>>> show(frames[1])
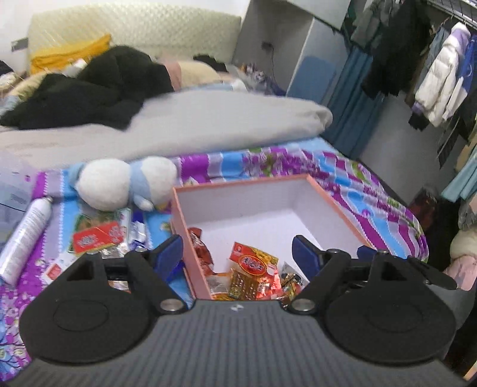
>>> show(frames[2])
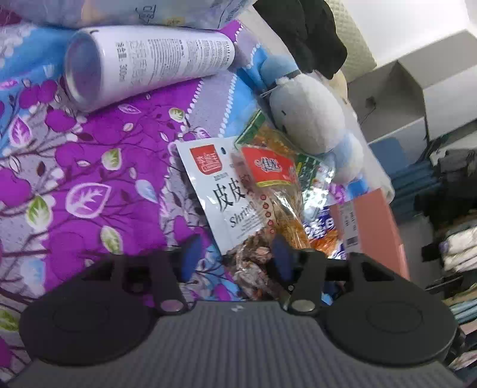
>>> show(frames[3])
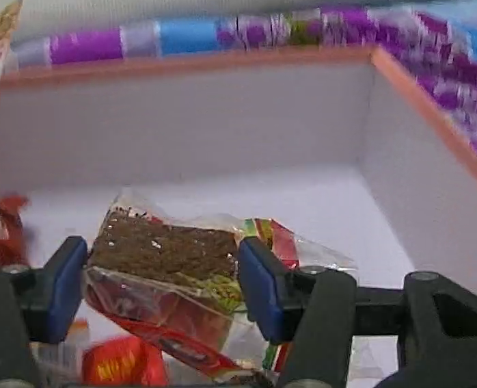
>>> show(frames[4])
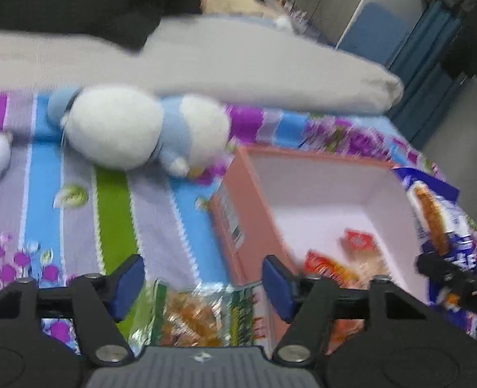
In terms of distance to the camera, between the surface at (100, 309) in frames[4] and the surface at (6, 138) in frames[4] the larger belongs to the surface at (6, 138) in frames[4].
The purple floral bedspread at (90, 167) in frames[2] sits 108 millimetres from the camera.
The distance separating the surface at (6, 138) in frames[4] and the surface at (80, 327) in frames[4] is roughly 394 millimetres.
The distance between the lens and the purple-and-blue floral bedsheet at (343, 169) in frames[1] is 873 millimetres.
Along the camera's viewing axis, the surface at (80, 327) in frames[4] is 65 millimetres out.
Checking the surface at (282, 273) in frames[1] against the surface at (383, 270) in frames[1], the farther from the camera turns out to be the surface at (282, 273) in frames[1].
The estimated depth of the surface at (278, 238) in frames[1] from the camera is 521 millimetres.
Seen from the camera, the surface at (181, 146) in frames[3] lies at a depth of 403 millimetres.
